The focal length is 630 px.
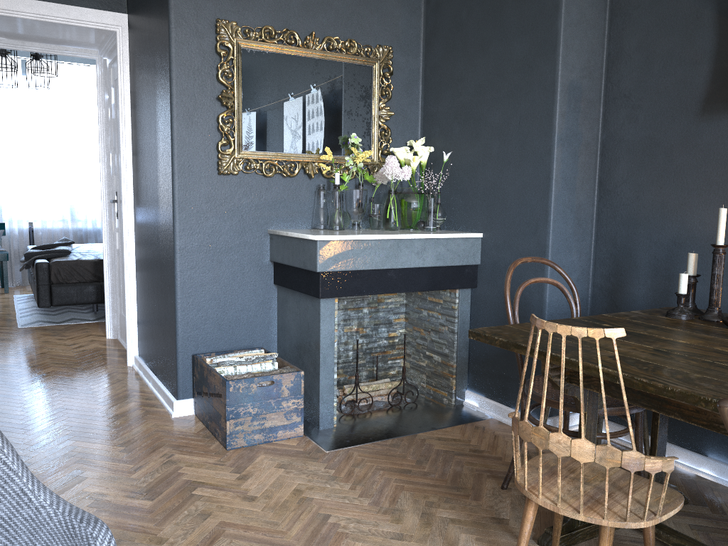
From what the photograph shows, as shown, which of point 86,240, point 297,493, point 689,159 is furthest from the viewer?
point 86,240

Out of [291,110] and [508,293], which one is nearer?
[508,293]

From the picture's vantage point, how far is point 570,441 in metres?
1.54

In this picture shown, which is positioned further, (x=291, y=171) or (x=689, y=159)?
(x=291, y=171)

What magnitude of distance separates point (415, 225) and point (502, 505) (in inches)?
67.1

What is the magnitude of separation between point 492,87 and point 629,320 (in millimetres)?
1570

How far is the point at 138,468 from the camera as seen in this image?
8.71ft

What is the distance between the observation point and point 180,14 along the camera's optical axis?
122 inches

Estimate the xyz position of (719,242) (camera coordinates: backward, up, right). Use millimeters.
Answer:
(-2254, 144, 1272)

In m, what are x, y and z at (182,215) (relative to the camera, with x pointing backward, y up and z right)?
(-3.21, 0.35, -0.92)

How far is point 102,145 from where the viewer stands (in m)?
4.88

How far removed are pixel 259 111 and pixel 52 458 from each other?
1936 millimetres

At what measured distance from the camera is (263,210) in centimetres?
342

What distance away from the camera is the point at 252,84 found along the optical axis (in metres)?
3.29

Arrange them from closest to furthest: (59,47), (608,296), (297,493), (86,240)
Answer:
(297,493) → (608,296) → (59,47) → (86,240)

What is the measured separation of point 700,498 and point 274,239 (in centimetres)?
229

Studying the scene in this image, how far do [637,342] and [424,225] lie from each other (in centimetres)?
178

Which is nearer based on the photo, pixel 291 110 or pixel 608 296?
pixel 608 296

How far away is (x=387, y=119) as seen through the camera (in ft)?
12.1

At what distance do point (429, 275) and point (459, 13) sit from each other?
1.48 m

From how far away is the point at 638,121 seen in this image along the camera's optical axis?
2889mm

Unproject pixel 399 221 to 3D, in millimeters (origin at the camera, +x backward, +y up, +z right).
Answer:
(-3486, 341, 199)

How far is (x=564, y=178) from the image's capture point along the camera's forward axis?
2994 millimetres
